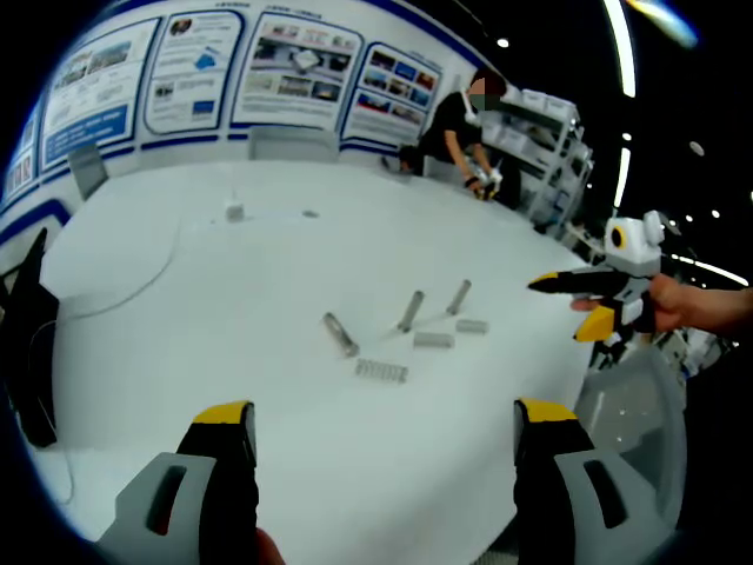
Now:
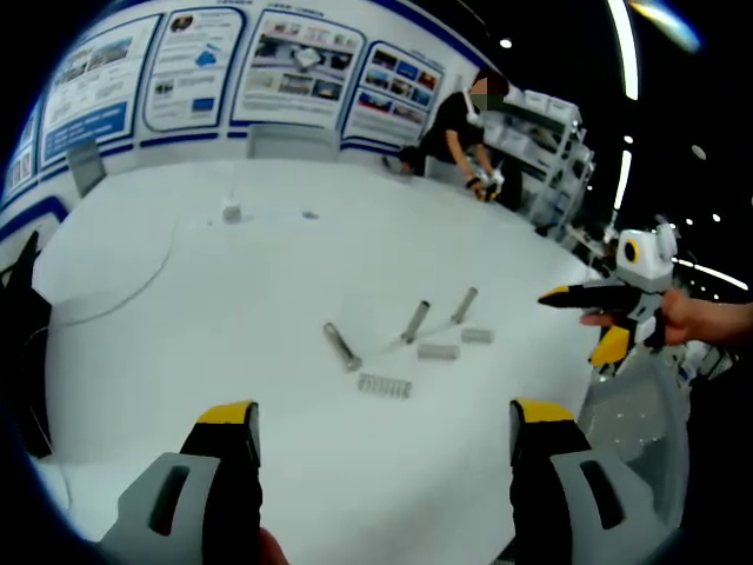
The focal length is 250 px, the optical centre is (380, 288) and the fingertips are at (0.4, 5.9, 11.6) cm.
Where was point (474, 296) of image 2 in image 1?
[468, 288]
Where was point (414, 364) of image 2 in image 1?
[410, 351]
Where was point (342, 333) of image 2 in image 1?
[340, 322]
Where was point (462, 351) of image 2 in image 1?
[457, 340]
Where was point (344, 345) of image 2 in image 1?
[342, 333]
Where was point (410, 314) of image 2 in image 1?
[405, 305]
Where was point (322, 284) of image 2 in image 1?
[322, 278]
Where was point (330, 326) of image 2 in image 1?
[328, 316]
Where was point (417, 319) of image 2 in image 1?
[412, 309]
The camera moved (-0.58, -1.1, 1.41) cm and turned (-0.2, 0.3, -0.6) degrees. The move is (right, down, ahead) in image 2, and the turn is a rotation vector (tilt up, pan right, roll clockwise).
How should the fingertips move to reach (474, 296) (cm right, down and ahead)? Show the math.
In image 1: (468, 288)
Lens distortion: small
With the camera's turn undone = (468, 288) rotated by (0.2, -0.3, 0.6) degrees = (467, 288)
Disparity in y = 288 - 296 = -8 px, too small to triangulate
Depth ≈ 32.1 cm
Right of the camera ≈ 12.7 cm
Down from the camera ≈ 1.1 cm
From the fingertips = (right, down, depth) - fingertips = (12.7, 1.1, 32.1) - (0.4, 5.9, 11.6) = (12.3, -4.8, 20.5) cm
Between the fingers? no
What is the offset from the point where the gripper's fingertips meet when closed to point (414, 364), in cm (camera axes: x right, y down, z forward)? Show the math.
In image 1: (410, 351)
Lens distortion: small
With the camera's turn undone = (410, 351) rotated by (0.2, -0.3, 0.6) degrees = (408, 350)
Disparity in y = 350 - 364 = -14 px
Pixels from centre = 350 - 288 = 62 px
Depth = (focal length * move down - pixels from centre * move ahead) / disparity = (250 * (-1.1) - 62 * 1.41) / (-14) = (-275 - 87.42) / (-14) = -362.42 / (-14) = 25.9 cm
Right of the camera ≈ 3.7 cm
Down from the camera ≈ 8.2 cm
From the fingertips = (right, down, depth) - fingertips = (3.7, 8.2, 25.9) - (0.4, 5.9, 11.6) = (3.3, 2.3, 14.3) cm
Between the fingers? no
